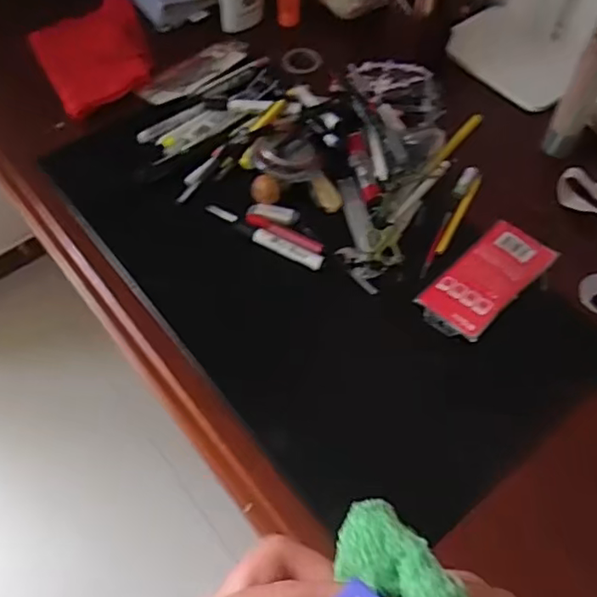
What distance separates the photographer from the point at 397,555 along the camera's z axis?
207mm

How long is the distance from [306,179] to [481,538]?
455 millimetres

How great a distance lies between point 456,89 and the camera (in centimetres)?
86.8

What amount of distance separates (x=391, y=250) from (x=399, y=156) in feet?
0.422

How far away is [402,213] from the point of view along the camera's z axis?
2.435 feet

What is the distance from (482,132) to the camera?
83.6 cm

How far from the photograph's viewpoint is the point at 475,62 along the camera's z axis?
1.029 meters

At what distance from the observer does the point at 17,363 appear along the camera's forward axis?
178.4 cm

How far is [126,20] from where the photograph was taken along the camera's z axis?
0.927m

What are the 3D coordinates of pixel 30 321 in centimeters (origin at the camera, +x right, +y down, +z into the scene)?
(-78.6, 6.7, 176.0)

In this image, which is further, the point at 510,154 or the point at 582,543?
the point at 510,154

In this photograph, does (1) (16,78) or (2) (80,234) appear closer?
(2) (80,234)

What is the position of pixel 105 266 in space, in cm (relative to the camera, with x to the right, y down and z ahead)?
(-22.5, -3.8, 70.3)

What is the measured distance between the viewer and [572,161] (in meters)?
0.795

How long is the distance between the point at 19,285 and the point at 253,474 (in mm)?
1380

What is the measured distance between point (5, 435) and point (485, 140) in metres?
1.656

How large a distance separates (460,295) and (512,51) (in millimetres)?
528

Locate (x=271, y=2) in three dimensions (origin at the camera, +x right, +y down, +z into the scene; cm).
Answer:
(-4.3, -46.6, 95.3)

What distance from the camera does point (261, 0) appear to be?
0.926 meters

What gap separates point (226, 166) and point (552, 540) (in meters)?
0.565

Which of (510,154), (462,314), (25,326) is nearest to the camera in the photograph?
(462,314)

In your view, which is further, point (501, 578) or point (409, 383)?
point (409, 383)

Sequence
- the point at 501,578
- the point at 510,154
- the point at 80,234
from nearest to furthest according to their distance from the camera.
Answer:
the point at 501,578, the point at 80,234, the point at 510,154
